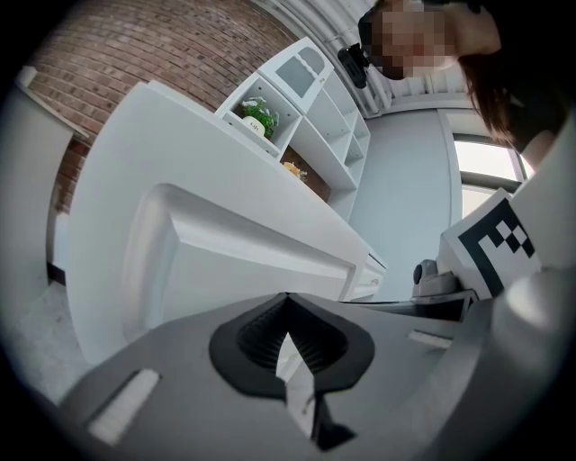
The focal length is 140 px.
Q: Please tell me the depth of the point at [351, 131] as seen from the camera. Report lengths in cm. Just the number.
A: 83.4
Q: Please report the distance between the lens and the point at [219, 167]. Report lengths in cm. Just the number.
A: 8.3
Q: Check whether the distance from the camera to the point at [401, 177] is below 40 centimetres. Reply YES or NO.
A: NO
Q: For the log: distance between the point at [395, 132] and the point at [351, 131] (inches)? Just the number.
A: 38.0
